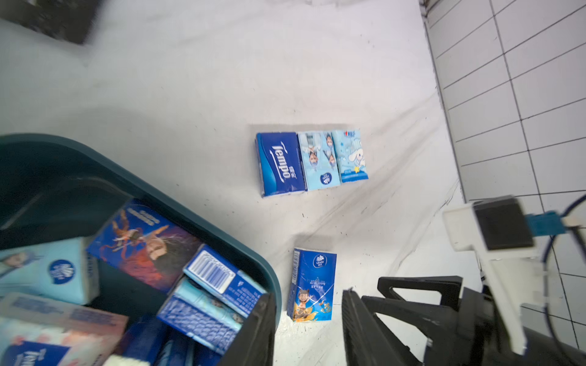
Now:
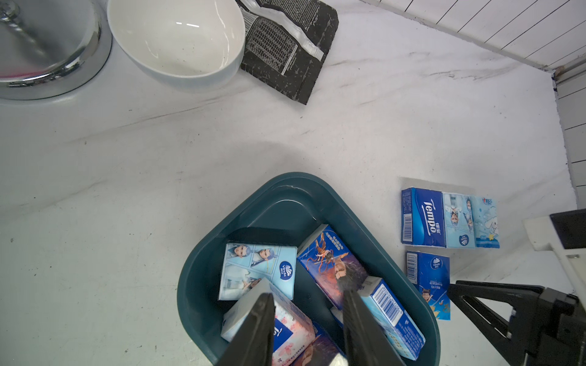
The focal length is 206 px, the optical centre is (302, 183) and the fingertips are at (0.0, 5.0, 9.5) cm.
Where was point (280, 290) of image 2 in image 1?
[55, 298]
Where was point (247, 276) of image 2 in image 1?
out of view
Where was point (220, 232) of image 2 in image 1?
out of view
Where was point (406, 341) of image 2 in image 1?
[240, 304]
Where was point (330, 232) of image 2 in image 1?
[137, 206]
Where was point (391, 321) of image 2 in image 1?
[217, 288]
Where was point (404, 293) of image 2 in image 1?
[237, 253]
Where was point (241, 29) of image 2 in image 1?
out of view
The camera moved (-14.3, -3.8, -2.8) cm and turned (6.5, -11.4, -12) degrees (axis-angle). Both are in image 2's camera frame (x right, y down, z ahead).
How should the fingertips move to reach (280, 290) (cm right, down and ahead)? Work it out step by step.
Match in image 1: (55, 298)
Lens distortion: small
Without the rotation = (55, 298) rotated by (-6.5, 11.4, 12) degrees = (111, 261)
Parallax in x = 111 - 280 = -169 px
Pixels from centre = 111 - 302 = -191 px
Depth = (focal length × move right - pixels from centre × move ahead) / parallax = (206 × (-14.3) - (-191) × (-2.8)) / (-169) = (-2945.8 - 534.8) / (-169) = -3480.6 / (-169) = 20.6 cm
Right of the camera ≈ -2.2 cm
Down from the camera ≈ 10.0 cm
Offset = (right, down, depth) - fingertips = (-2.2, 10.0, 20.6) - (0.0, 5.0, 9.5) = (-2.2, 5.0, 11.1) cm
Between the fingers? no
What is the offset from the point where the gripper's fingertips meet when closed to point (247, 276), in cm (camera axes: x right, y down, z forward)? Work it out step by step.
Match in image 1: out of view, so can't triangulate
Estimated depth ≈ 20.1 cm
Right of the camera ≈ -5.5 cm
Down from the camera ≈ 8.5 cm
Offset = (right, down, depth) - fingertips = (-5.5, 8.5, 20.1) - (0.0, 5.0, 9.5) = (-5.5, 3.5, 10.6) cm
Between the fingers? no
